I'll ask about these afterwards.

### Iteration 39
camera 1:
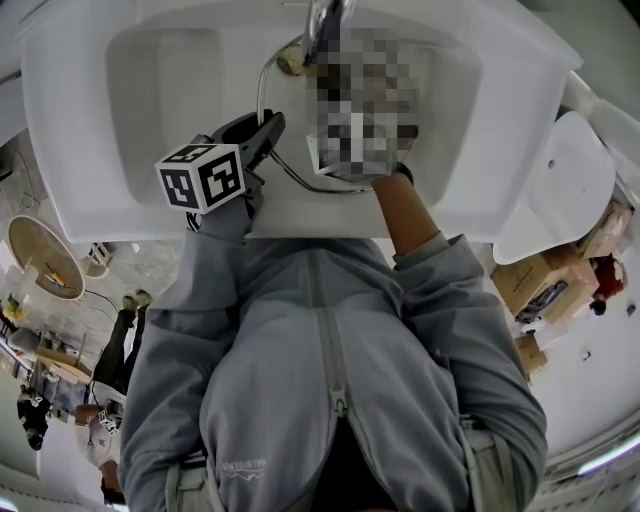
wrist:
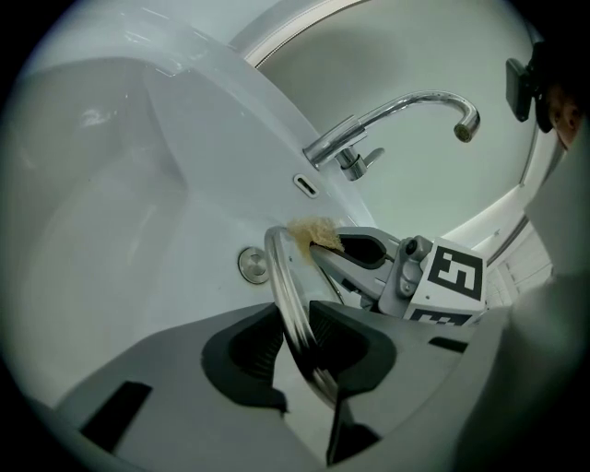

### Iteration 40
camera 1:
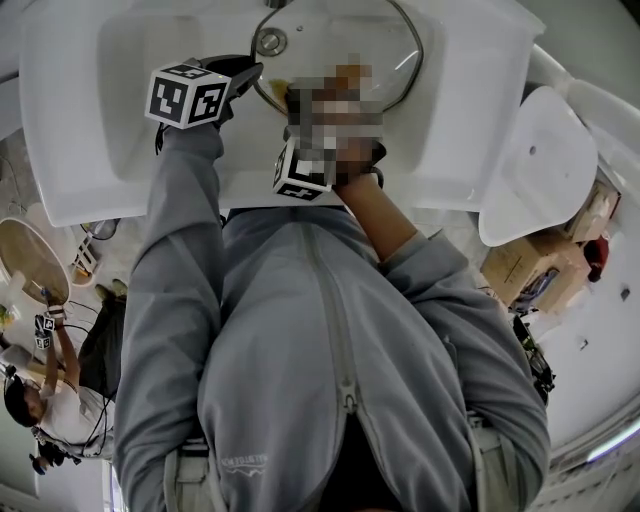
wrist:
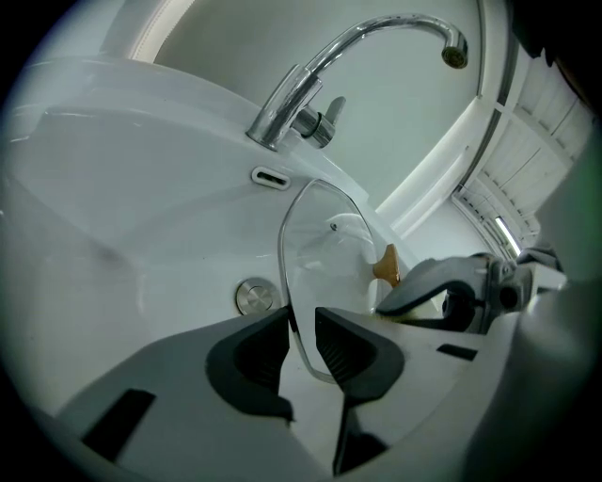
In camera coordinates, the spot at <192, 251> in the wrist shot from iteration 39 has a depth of 151 mm.
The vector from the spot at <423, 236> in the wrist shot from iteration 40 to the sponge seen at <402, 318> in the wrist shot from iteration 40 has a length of 1881 mm.
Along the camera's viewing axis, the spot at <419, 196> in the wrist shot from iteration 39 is 543 mm out.
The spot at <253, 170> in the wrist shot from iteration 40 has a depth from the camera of 139 mm.
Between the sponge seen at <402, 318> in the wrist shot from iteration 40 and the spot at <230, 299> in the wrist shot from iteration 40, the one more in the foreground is the sponge seen at <402, 318> in the wrist shot from iteration 40.
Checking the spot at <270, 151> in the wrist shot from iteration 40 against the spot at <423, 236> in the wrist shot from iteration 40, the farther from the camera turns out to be the spot at <423, 236> in the wrist shot from iteration 40.
